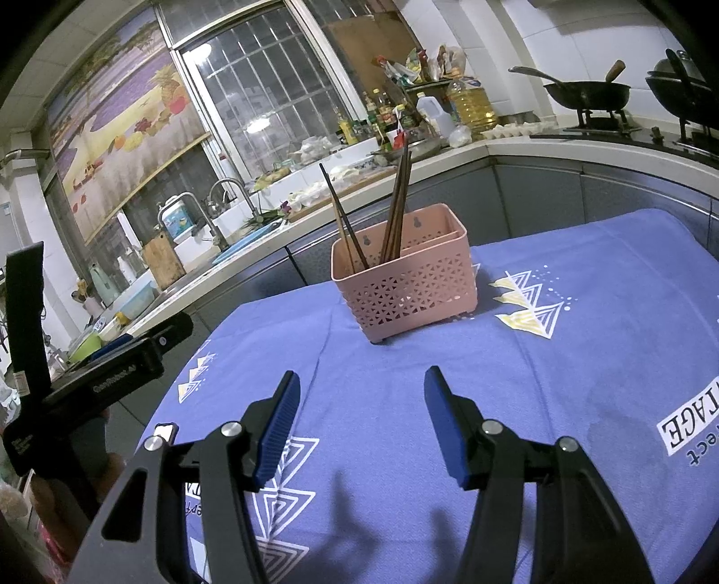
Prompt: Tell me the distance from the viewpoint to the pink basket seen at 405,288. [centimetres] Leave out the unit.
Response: 31.5

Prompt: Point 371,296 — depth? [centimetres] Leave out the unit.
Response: 32.2

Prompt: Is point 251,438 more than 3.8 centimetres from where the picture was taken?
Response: Yes

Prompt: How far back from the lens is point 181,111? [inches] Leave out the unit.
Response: 35.9

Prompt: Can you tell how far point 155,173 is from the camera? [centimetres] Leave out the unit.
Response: 101.2

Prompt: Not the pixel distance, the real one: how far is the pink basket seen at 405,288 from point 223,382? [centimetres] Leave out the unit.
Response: 35.1

